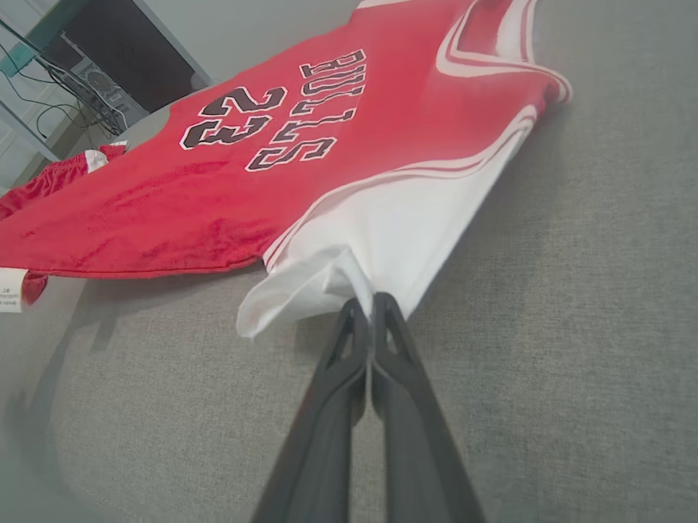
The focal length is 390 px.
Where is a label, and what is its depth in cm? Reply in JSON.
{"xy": [8, 279], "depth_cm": 25.3}
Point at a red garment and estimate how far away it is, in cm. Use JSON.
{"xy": [393, 94], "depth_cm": 25.6}
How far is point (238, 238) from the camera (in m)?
0.24
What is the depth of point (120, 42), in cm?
124.2
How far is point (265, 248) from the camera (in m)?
0.23
